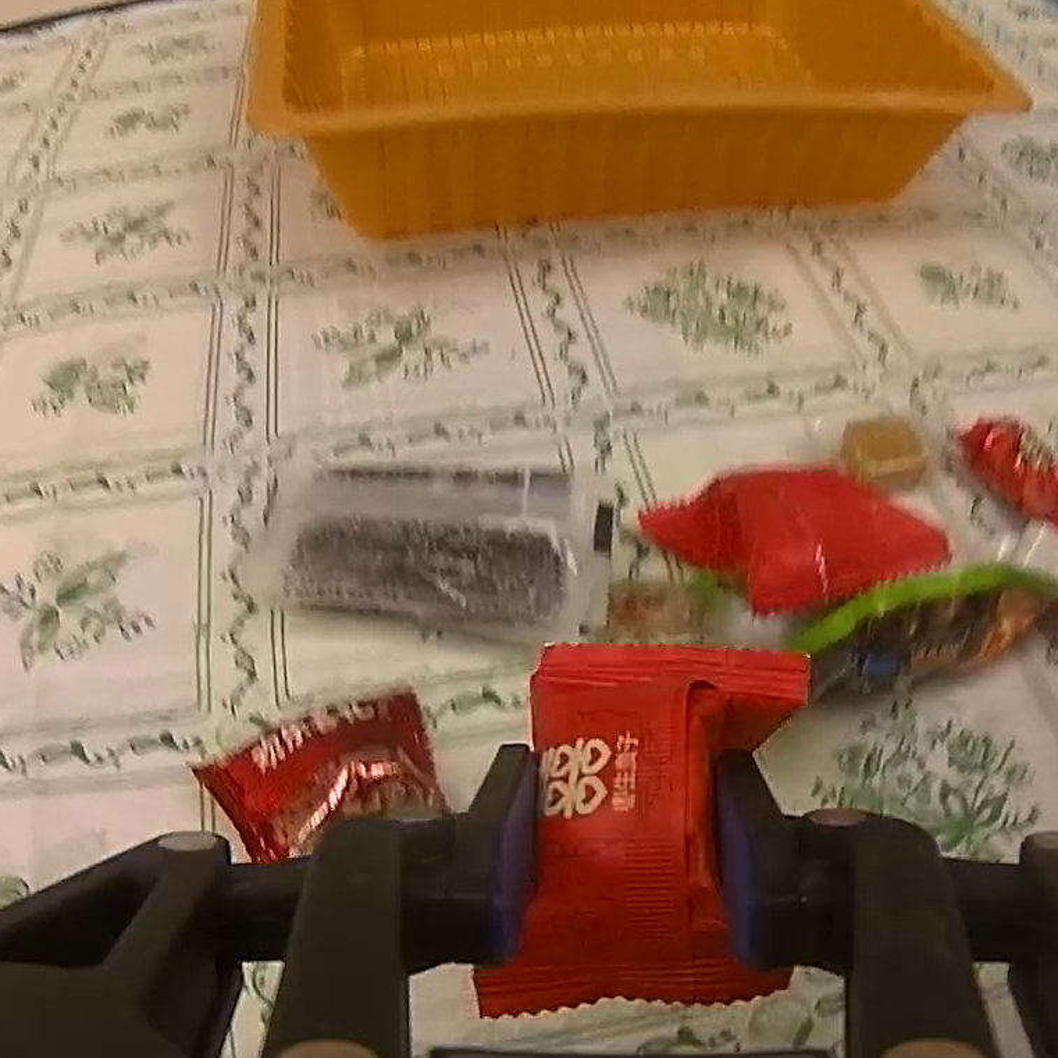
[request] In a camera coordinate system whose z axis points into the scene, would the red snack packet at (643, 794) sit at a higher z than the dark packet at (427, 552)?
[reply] no
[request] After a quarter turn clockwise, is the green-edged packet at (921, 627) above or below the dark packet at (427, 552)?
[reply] below
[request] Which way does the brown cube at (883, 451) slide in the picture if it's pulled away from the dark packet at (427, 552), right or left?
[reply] right
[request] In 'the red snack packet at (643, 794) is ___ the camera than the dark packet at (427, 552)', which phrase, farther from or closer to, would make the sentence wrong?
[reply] farther from
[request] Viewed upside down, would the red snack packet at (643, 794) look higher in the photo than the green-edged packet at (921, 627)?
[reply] yes
